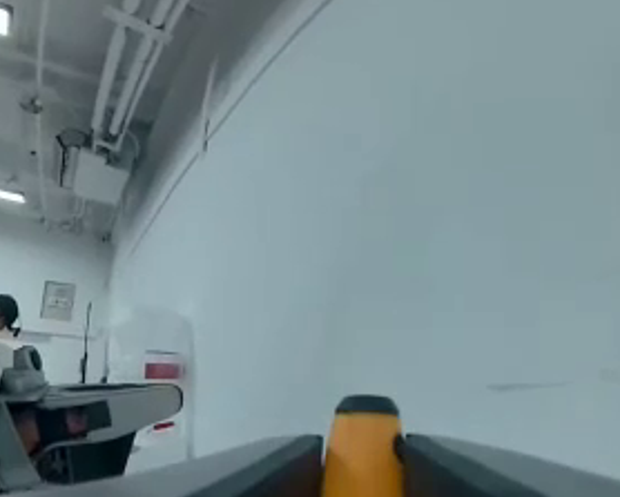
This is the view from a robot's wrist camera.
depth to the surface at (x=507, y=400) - 0.32 metres
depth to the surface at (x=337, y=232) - 0.63 metres
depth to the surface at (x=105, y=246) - 4.76 metres
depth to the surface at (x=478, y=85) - 0.44 metres
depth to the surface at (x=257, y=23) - 1.41 metres
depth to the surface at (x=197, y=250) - 1.30 metres
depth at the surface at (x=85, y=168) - 2.80 metres
